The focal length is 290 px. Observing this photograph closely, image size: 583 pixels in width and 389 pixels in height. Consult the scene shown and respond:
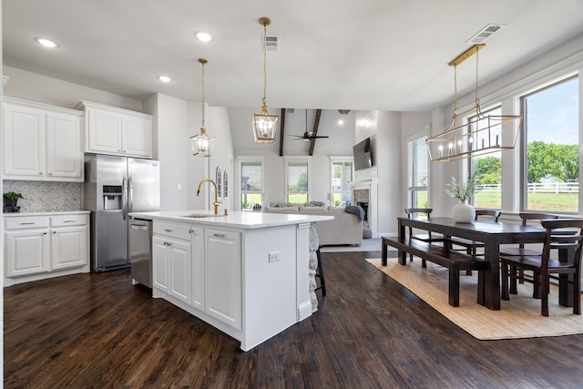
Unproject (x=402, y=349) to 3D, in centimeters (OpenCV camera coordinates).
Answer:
(82, 115, 213)

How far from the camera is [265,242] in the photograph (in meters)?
2.24

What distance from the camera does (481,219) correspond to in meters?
4.60

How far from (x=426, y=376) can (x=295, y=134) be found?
9.22 meters

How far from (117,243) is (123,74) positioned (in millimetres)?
2456

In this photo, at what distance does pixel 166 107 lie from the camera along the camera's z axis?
498 centimetres

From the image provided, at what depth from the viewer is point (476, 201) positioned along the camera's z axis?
4.99 m

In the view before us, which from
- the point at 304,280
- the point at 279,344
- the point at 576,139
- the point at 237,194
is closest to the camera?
the point at 279,344

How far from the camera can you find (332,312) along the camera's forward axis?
9.06 feet

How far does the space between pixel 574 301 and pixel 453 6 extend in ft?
9.62

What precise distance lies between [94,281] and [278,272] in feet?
9.42

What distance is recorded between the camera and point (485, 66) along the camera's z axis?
3889mm

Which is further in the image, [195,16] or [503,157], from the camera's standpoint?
[503,157]

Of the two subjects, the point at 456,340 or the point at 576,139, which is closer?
the point at 456,340

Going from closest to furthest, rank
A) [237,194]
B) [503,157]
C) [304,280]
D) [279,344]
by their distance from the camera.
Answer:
[279,344] → [304,280] → [503,157] → [237,194]

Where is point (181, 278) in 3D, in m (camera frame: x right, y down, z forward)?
(-1.03, 0.78, 2.69)

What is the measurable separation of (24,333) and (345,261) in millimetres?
3865

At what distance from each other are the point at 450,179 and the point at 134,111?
5825 mm

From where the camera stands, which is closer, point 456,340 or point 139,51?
point 456,340

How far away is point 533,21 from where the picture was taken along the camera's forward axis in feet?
9.54

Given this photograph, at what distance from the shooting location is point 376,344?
7.19ft

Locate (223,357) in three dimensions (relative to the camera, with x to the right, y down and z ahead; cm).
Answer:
(-48, 115, 203)

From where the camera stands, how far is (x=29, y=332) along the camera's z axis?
7.81 ft
